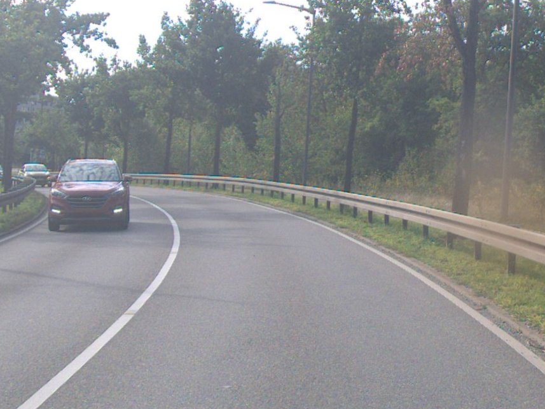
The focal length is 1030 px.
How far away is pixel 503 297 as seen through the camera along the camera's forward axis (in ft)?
37.4

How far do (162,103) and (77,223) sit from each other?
4115 cm

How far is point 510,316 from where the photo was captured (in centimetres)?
1025

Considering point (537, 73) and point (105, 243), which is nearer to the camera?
point (105, 243)

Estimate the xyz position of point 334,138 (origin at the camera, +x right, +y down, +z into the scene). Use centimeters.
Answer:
(374, -380, 6229)

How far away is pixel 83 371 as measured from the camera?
26.7 ft

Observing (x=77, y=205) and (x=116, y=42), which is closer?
(x=77, y=205)

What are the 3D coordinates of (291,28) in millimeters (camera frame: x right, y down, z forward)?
(609, -5366, 32769)

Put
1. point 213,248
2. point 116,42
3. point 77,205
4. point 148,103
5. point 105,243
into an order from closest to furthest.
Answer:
point 213,248 < point 105,243 < point 77,205 < point 116,42 < point 148,103

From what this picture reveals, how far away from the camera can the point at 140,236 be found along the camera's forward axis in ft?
79.1

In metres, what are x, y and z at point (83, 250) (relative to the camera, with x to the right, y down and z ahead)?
(-3.56, 0.83, 20.04)

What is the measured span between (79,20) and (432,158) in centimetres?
2243

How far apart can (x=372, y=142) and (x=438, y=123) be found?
7094 millimetres

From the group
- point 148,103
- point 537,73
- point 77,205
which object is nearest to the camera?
point 77,205

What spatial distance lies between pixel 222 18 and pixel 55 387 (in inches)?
1901

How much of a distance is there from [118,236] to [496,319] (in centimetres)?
1497

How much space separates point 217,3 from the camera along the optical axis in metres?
55.8

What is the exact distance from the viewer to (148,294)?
13.1m

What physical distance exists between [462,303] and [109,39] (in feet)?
102

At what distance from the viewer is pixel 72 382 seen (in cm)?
766

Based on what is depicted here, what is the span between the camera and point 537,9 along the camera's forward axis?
55.4 metres

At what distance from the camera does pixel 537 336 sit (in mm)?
9031
